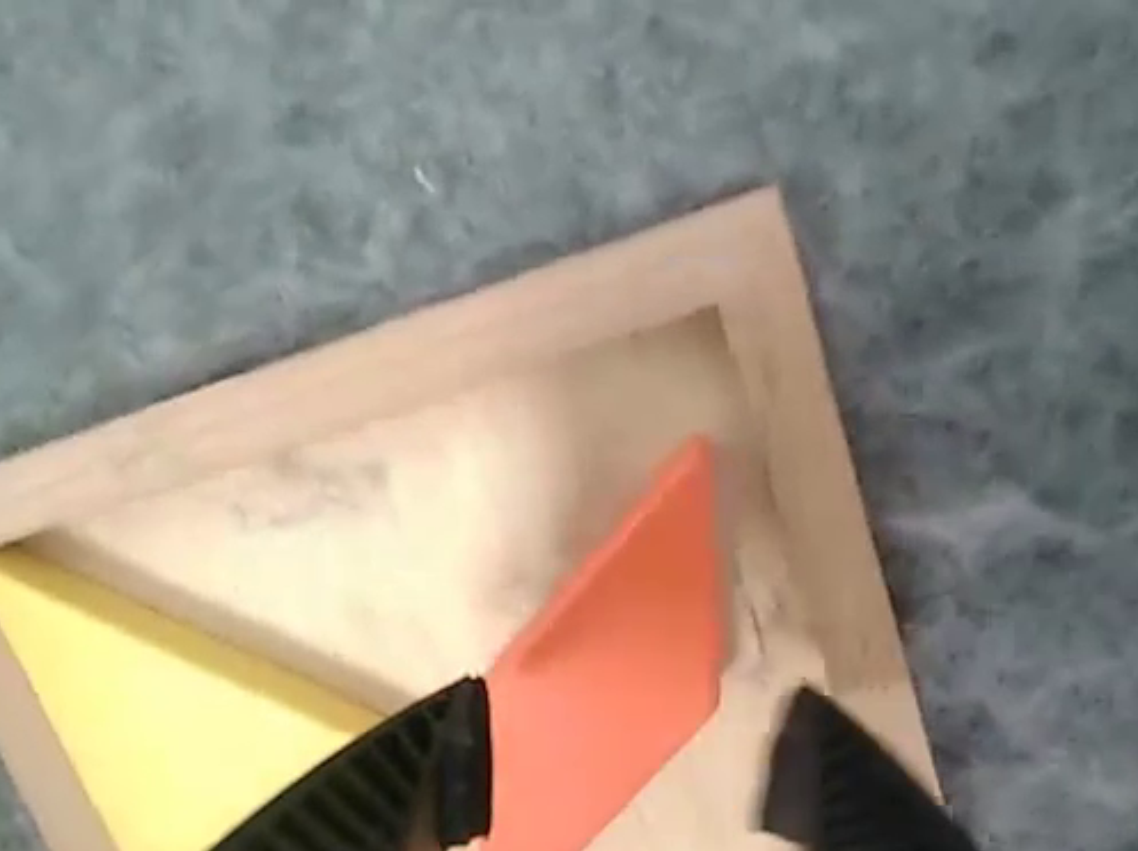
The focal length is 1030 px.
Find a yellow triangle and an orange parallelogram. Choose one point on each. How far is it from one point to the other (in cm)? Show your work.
Yellow triangle: pixel (163, 701), depth: about 13.8 cm
Orange parallelogram: pixel (610, 675), depth: about 13.2 cm
Difference in the image plane: about 6.0 cm
Depth difference = 13.8 - 13.2 = 0.6 cm
Straight-line distance = sqrt(difference in the image plane^2 + depth difference^2) = sqrt(6.0^2 + 0.6^2) = 6.0 cm
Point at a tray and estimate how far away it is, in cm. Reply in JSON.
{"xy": [367, 364], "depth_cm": 12.5}
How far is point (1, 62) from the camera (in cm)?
12.5
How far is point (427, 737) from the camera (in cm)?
11.5
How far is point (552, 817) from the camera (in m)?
0.14
